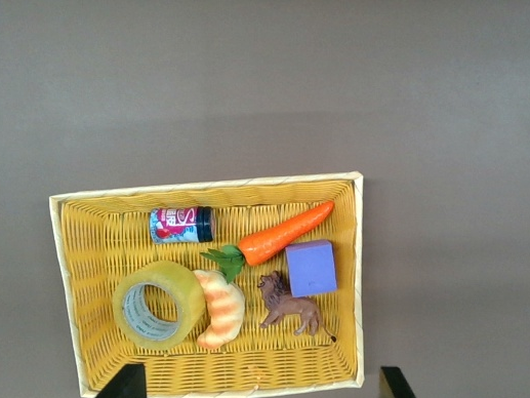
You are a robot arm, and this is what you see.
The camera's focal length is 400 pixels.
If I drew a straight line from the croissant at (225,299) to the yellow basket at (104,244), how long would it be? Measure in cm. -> About 18.9 cm apart.
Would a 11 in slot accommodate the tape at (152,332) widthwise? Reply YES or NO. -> YES.
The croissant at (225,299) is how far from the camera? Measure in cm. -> I'd say 54.0 cm.
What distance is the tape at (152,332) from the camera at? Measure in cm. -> 53.4 cm or so.
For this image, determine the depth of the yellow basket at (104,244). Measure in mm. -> Depth: 555 mm.
